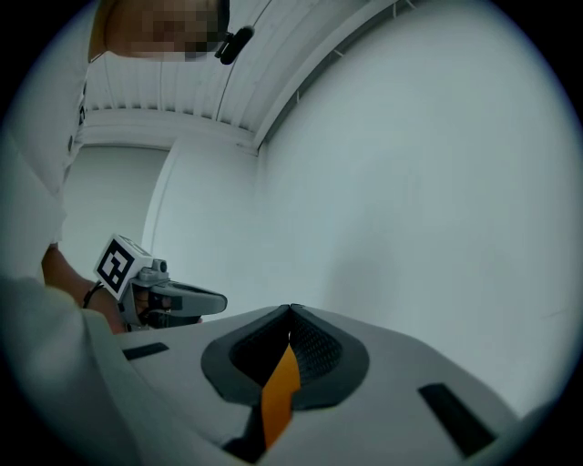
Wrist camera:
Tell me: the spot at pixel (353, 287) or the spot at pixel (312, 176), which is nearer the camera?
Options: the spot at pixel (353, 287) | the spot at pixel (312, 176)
the spot at pixel (353, 287)
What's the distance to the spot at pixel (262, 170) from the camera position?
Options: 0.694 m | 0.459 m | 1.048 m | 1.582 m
1.582 m
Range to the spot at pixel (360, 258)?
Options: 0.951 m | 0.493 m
0.493 m
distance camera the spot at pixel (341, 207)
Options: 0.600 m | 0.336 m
0.600 m
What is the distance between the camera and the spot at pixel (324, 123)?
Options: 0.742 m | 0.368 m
0.742 m
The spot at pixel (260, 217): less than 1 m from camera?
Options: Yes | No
No
